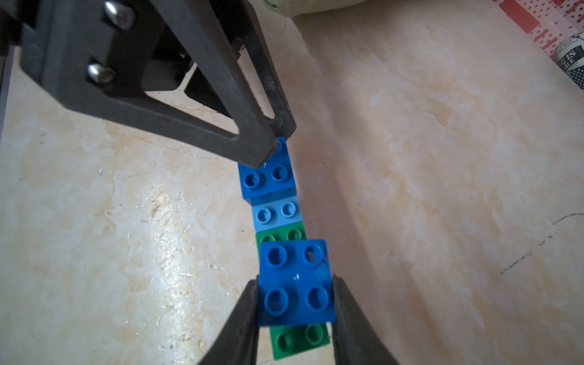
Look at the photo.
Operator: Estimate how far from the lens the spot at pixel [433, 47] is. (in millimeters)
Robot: approximately 295 millimeters
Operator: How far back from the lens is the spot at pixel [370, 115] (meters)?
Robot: approximately 0.254 meters
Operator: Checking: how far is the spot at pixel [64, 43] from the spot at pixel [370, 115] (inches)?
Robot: approximately 10.1 inches
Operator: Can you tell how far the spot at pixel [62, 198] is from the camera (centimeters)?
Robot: approximately 21.7 centimeters
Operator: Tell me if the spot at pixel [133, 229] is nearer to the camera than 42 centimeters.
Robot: yes
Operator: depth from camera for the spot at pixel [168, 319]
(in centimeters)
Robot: approximately 18.1 centimeters
